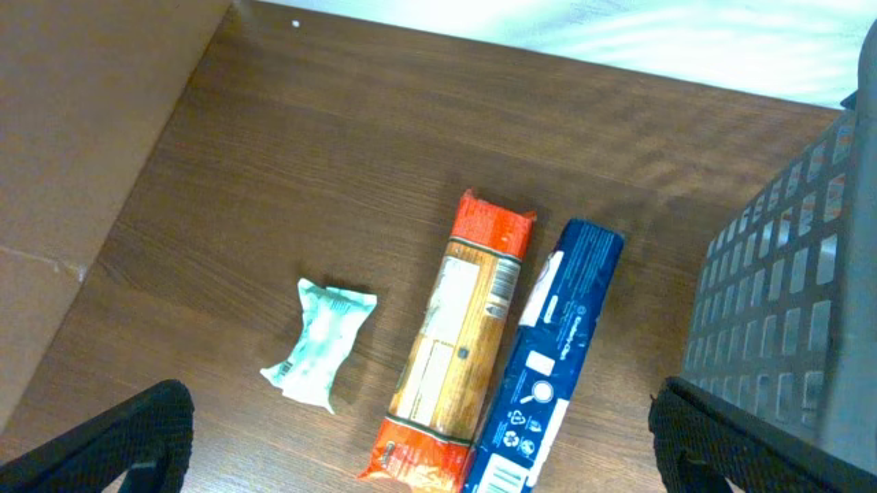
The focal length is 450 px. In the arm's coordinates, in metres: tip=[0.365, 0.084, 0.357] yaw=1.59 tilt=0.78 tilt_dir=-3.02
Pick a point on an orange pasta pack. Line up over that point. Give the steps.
Orange pasta pack: pixel (430, 422)
Going straight down, the gripper lands at: (473, 395)
Offset right in the picture ≈ -0.039 m
Offset up in the picture ≈ -0.024 m
Picture right, in the arm's axes = (cos(yaw), sin(yaw)) = (cos(1.59), sin(1.59)) = (-0.019, 1.000)
Picture up, in the arm's axes = (-sin(yaw), cos(yaw)) = (-1.000, -0.019)
Move = offset right × picture right + offset up × picture up = -0.039 × (-0.019, 1.000) + (-0.024) × (-1.000, -0.019) = (0.025, -0.039) m
Goal = tip + move = (0.365, 0.084) + (0.025, -0.039) = (0.390, 0.045) m
Distance to move = √(0.025² + (-0.039)²) = 0.046 m
Lined up to begin with (within 0.02 m)? 0.046 ≥ 0.02, so no
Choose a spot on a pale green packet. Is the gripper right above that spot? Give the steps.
Pale green packet: pixel (336, 308)
Going straight down, the gripper lands at: (473, 395)
Offset right in the picture ≈ -0.136 m
Offset up in the picture ≈ 0.082 m
Picture right, in the arm's axes = (cos(yaw), sin(yaw)) = (cos(1.59), sin(1.59)) = (-0.019, 1.000)
Picture up, in the arm's axes = (-sin(yaw), cos(yaw)) = (-1.000, -0.019)
Move = offset right × picture right + offset up × picture up = -0.136 × (-0.019, 1.000) + 0.082 × (-1.000, -0.019) = (-0.079, -0.138) m
Goal = tip + move = (0.365, 0.084) + (-0.079, -0.138) = (0.286, -0.054) m
Distance to move = √((-0.079)² + (-0.138)²) = 0.159 m
Lined up (within 0.02 m)? 0.159 ≥ 0.02, so no
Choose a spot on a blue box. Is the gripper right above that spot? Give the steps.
Blue box: pixel (565, 303)
Going straight down, the gripper lands at: (473, 395)
Offset right in the picture ≈ 0.083 m
Offset up in the picture ≈ 0.077 m
Picture right, in the arm's axes = (cos(yaw), sin(yaw)) = (cos(1.59), sin(1.59)) = (-0.019, 1.000)
Picture up, in the arm's axes = (-sin(yaw), cos(yaw)) = (-1.000, -0.019)
Move = offset right × picture right + offset up × picture up = 0.083 × (-0.019, 1.000) + 0.077 × (-1.000, -0.019) = (-0.079, 0.082) m
Goal = tip + move = (0.365, 0.084) + (-0.079, 0.082) = (0.286, 0.166) m
Distance to move = √((-0.079)² + 0.082²) = 0.114 m
Lined up (within 0.02 m)? 0.114 ≥ 0.02, so no
